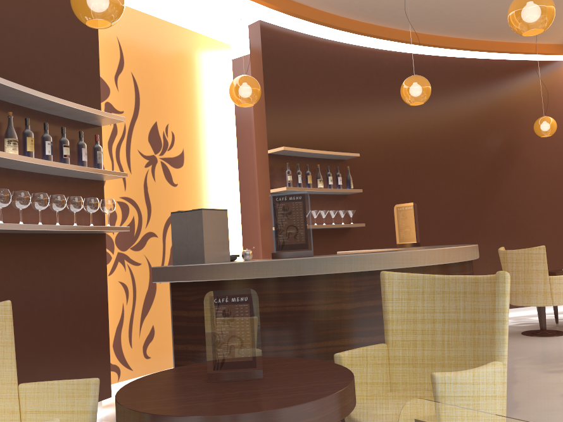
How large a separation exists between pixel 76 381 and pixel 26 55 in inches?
101

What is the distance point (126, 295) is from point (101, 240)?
1.25m

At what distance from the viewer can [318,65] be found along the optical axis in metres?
7.00

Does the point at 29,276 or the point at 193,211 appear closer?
the point at 193,211

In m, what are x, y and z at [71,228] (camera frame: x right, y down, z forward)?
(-1.42, 0.12, 3.82)

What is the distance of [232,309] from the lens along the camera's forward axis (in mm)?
2139

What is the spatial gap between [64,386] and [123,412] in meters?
0.61

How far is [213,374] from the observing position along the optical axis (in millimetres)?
2123

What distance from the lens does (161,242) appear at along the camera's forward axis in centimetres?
594

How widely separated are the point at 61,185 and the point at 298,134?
3.22 meters

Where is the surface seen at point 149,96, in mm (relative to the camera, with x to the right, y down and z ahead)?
(-1414, -1225, 5980)

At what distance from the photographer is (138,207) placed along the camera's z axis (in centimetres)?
573

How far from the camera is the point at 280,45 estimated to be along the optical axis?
6.61m

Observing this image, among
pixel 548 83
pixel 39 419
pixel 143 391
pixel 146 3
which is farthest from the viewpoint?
pixel 548 83

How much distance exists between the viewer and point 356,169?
7.22 meters

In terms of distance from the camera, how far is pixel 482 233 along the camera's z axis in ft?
26.4

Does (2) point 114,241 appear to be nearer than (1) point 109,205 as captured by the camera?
No

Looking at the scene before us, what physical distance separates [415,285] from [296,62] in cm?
462

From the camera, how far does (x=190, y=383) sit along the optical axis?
2.11 metres

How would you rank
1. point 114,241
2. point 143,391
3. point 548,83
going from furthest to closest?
point 548,83, point 114,241, point 143,391

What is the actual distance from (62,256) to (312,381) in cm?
266

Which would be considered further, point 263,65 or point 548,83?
point 548,83

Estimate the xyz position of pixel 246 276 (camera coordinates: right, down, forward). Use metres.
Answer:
(-0.20, 0.37, 3.23)
